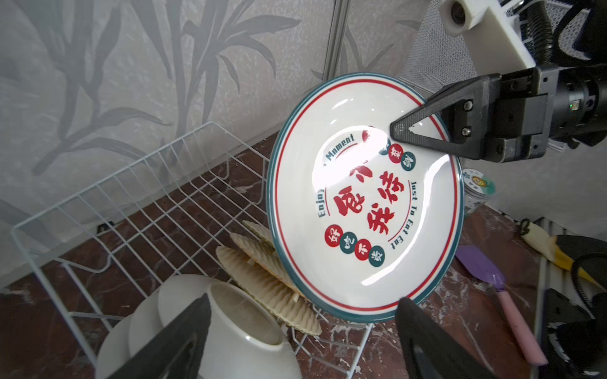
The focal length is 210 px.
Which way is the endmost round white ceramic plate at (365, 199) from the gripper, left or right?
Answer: right
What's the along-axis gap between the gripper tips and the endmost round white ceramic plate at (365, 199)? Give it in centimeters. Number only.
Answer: 11.4
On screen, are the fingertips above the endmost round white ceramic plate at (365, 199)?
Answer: no
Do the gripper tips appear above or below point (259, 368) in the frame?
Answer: above
